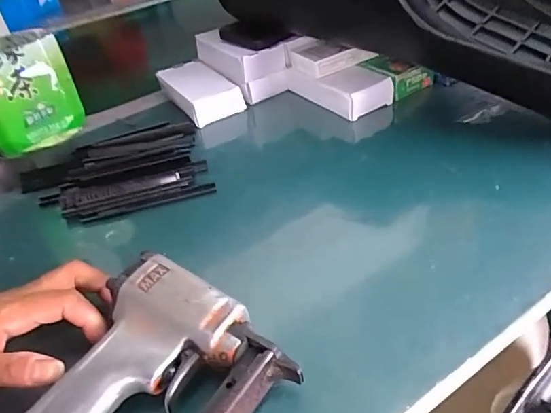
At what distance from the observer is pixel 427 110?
569 millimetres

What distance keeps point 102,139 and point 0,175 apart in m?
0.131

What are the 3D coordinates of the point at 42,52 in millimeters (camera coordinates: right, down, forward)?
(-233, -154, 472)

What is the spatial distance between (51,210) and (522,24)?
0.512 m

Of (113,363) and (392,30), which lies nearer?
(113,363)

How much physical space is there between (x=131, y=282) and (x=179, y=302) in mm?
38

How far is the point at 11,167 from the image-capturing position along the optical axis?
0.567 m

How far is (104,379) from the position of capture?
0.886ft

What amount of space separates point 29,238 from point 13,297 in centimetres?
15.1

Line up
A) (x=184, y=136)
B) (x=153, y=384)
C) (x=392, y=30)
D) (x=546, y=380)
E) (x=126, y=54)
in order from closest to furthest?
(x=153, y=384) → (x=546, y=380) → (x=392, y=30) → (x=184, y=136) → (x=126, y=54)

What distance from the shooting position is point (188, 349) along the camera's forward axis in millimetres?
283

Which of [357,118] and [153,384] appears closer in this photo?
[153,384]

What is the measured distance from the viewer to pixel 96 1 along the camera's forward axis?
1269mm

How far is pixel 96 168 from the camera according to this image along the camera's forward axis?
505 mm

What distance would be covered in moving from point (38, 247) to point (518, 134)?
1.580ft

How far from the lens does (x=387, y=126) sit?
0.560 meters

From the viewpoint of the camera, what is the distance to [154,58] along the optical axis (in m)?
1.658

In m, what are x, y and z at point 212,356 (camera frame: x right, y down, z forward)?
(-0.038, 0.089, 0.280)

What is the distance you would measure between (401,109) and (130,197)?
0.340 m

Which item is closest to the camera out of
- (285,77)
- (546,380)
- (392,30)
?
(546,380)

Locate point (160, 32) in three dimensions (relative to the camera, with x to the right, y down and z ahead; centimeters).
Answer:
(-37.9, -57.0, 154.8)

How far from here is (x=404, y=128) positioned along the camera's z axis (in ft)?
1.850
